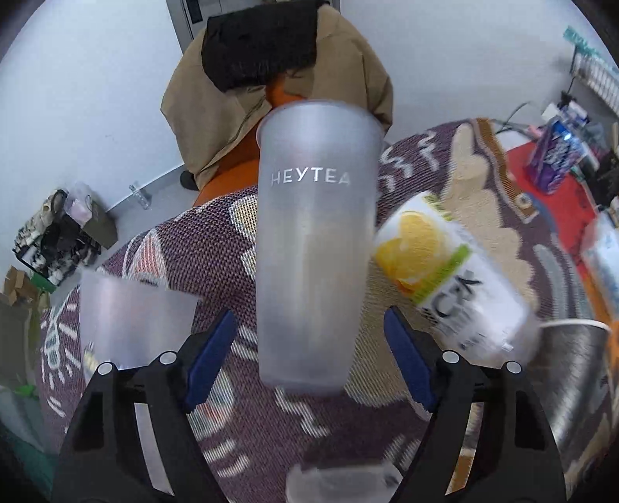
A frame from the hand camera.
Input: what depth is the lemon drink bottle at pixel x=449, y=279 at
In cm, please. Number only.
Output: 11.6
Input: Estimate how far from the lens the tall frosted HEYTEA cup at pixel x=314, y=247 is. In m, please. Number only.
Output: 0.113
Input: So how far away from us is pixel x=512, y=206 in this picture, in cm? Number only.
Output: 20.1
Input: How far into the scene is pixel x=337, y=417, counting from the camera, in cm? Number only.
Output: 13.3
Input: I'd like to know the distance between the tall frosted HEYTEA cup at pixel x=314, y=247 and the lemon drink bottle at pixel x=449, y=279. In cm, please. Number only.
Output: 7.7
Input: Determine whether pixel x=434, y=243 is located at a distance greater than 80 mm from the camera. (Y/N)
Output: Y.
